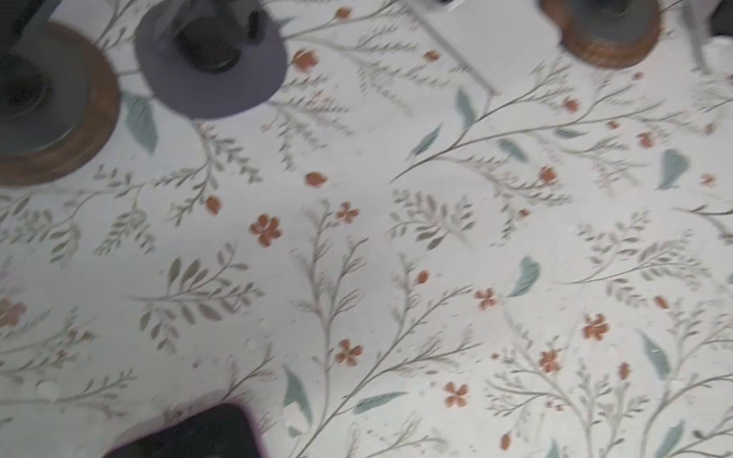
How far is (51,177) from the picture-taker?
0.278 meters

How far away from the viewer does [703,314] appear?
0.255 metres

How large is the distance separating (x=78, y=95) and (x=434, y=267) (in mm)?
209

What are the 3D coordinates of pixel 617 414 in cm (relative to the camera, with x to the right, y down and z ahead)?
(14.3, 9.9, 23.4)

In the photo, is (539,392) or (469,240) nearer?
(539,392)

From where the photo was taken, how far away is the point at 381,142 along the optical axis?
0.293 meters

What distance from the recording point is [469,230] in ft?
0.896

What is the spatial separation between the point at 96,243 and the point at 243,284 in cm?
7.6

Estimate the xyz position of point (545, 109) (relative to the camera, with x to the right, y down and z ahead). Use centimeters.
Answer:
(11.9, -7.4, 30.3)

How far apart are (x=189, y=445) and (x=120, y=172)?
0.145 metres

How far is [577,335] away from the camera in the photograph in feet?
0.821

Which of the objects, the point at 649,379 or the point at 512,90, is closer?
the point at 649,379

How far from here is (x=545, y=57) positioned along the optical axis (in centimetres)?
31.1

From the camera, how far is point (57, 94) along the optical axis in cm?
28.8

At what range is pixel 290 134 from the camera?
29.3cm

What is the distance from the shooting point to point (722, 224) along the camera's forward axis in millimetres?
276

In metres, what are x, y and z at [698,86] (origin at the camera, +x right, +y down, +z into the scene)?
(0.240, -0.097, 0.313)

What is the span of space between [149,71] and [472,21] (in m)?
0.198

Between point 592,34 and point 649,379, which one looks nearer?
point 649,379

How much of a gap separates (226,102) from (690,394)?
12.55 inches

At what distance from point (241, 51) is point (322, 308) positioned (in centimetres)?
15.5
